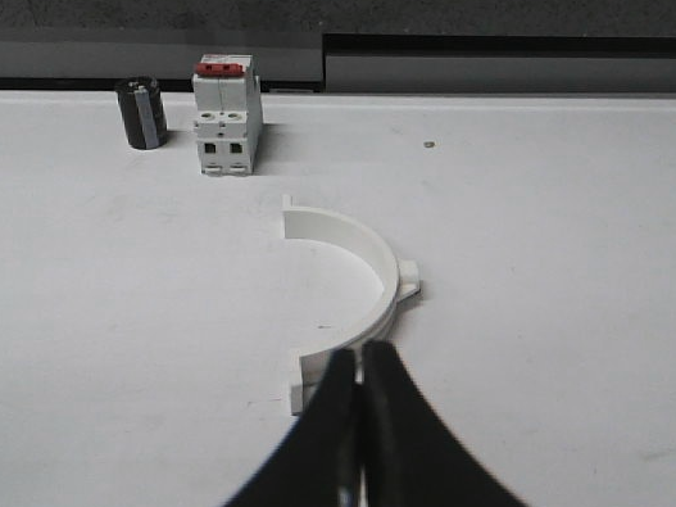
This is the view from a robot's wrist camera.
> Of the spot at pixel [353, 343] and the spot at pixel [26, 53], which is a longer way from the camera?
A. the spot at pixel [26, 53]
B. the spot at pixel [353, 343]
A
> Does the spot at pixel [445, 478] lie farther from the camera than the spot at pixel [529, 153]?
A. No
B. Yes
A
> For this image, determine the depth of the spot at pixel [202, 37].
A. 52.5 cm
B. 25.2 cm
A
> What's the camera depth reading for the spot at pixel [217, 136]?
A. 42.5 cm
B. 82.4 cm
A
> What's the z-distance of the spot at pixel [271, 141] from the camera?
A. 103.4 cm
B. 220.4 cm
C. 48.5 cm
C
